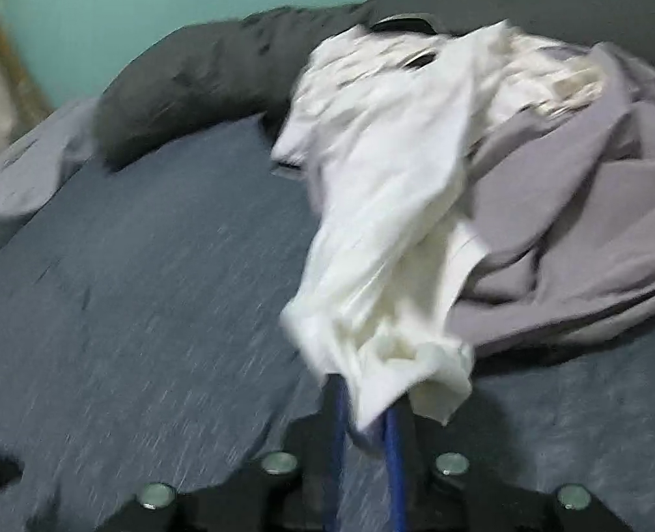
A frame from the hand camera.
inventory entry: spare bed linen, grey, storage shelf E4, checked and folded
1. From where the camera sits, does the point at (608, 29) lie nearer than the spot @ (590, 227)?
No.
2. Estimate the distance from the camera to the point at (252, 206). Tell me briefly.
Close to 0.492m.
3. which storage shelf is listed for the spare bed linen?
it's listed on shelf E4.
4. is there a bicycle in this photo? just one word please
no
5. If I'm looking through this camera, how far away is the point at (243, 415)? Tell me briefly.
Around 0.273m.
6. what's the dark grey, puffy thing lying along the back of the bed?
looks like a pillow
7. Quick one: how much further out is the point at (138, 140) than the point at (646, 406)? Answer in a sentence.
My estimate is 0.612m.
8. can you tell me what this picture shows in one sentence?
a black and blue gripper is holding a piece of white cloth over a dark grey-blue bed, with more crumpled fabric piled next to it.
